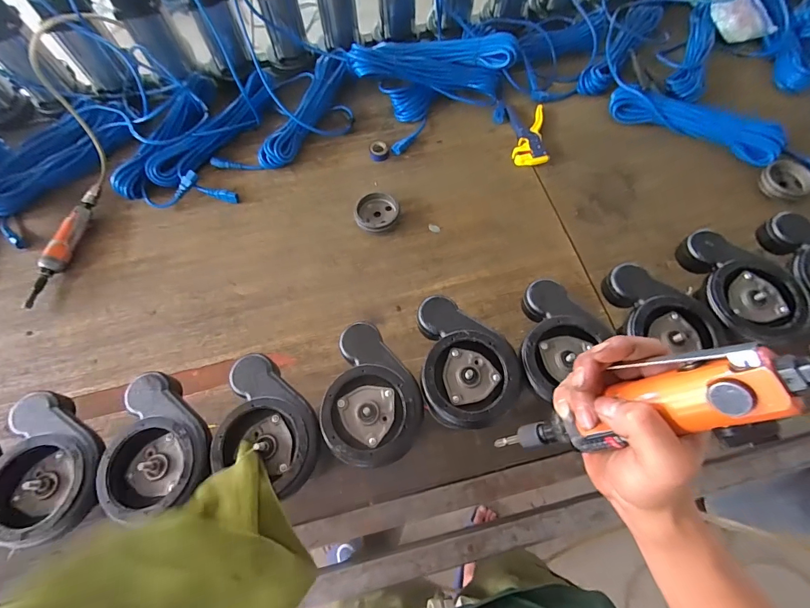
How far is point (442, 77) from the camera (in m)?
0.80
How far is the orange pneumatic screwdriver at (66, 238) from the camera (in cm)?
75.0
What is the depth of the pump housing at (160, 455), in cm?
44.5
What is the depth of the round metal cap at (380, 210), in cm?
76.0
